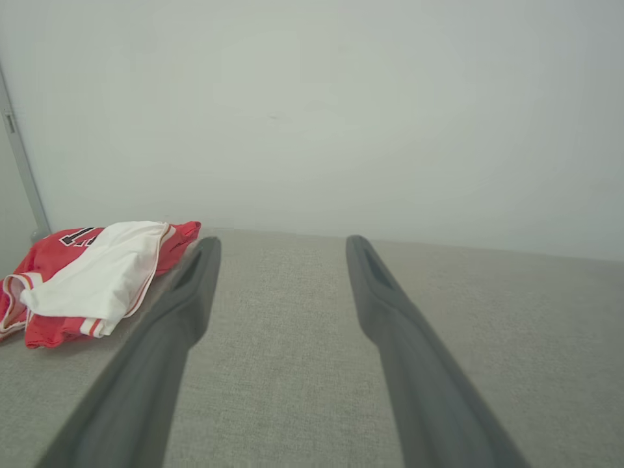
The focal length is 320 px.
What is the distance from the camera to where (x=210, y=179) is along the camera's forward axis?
2.242 ft

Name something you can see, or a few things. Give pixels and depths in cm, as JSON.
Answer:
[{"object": "garment", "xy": [76, 286], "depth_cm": 28.9}]

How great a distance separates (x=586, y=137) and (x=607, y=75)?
0.349ft

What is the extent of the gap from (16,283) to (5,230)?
0.51m

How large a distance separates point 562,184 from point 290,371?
2.148ft

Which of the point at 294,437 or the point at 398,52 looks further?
the point at 398,52

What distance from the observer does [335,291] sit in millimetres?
364

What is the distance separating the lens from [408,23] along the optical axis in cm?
53.0

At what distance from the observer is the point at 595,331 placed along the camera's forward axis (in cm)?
32.0

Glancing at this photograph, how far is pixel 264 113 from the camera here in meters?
0.61

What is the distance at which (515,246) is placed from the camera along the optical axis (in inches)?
27.00

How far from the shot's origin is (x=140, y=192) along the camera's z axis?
714 millimetres

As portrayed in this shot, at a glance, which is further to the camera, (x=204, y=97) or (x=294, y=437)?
(x=204, y=97)

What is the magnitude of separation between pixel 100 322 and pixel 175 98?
0.50m

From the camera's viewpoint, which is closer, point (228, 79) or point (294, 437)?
point (294, 437)

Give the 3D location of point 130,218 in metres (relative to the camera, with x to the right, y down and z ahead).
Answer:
(-0.444, -0.037, 0.746)

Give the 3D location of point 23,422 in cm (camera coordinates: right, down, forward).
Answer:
(-21.5, 14.2, 21.6)

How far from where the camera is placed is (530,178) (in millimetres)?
624
